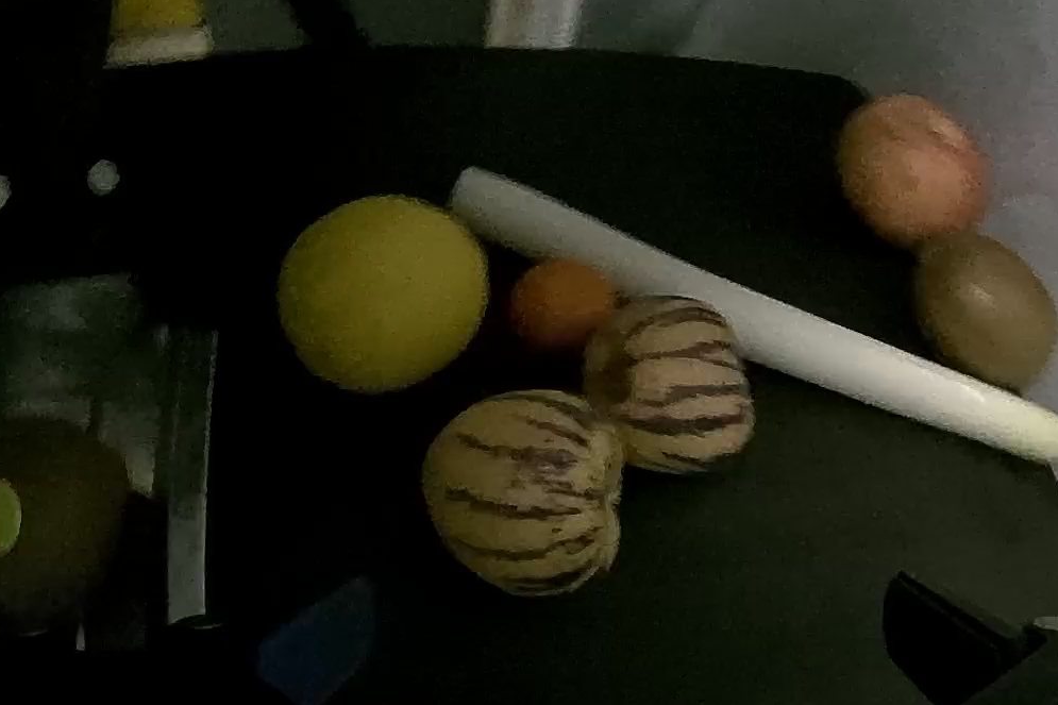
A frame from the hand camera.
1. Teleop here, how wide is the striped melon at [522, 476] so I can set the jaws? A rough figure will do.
Roughly 54 millimetres.
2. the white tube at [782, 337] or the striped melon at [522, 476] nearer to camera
The striped melon.
